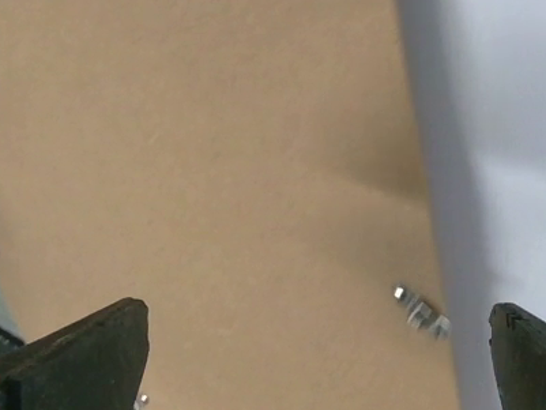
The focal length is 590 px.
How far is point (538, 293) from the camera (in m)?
0.20
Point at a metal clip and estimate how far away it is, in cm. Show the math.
Position in the image: (426, 320)
Edges: (394, 292), (447, 337)
Apparent span = √((447 - 394)² + (337 - 292)²) = 70 px
Actual span ≈ 2.2 cm
Distance from the camera = focal length · actual span / apparent span = 590 · 2.2 / 70 = 18.5 cm
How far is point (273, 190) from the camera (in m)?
0.20
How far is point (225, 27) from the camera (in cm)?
18.1
